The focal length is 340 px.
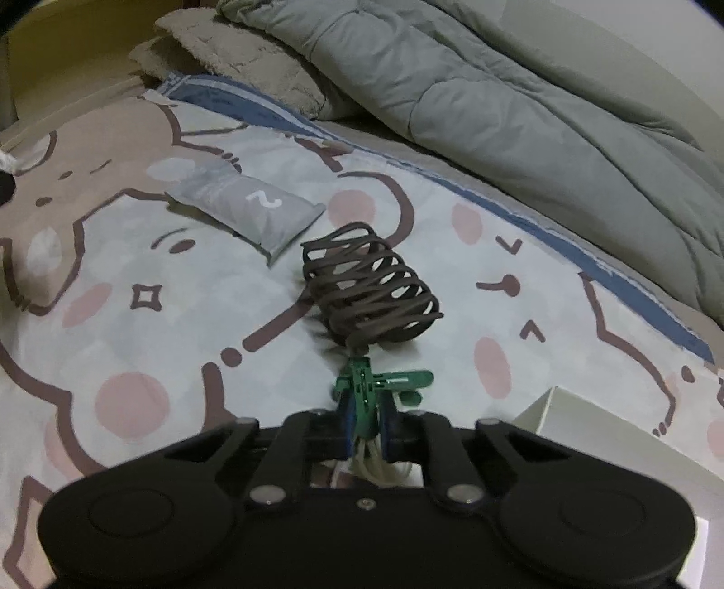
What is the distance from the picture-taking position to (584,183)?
14.58 inches

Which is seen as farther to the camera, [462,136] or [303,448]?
[462,136]

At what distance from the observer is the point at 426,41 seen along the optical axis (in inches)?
16.54

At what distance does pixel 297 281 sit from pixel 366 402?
0.411 feet

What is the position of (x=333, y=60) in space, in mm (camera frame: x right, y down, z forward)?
(-53, -375, 392)

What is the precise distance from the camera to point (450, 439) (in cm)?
7.9

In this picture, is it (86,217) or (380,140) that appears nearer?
(86,217)

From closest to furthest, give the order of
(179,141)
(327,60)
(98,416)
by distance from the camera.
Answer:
(98,416) → (179,141) → (327,60)

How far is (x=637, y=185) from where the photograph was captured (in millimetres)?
355

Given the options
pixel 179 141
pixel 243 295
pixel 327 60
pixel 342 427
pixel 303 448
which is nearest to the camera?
pixel 303 448

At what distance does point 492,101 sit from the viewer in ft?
1.316

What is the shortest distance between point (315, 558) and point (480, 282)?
24.3 centimetres

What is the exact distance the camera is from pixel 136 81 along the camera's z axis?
1.482 ft

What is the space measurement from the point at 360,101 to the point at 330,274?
15.21 inches

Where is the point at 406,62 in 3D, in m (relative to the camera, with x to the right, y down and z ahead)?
(0.055, -0.371, 0.392)

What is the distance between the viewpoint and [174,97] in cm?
38.6

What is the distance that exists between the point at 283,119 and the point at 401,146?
181 millimetres

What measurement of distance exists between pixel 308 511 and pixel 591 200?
19.24 inches

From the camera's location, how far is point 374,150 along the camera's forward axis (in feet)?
1.358

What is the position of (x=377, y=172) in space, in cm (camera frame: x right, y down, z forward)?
(0.8, -13.6, 30.2)

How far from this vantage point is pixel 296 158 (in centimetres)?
31.8

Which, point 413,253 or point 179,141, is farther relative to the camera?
point 179,141

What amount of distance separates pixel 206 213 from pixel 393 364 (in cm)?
20.6
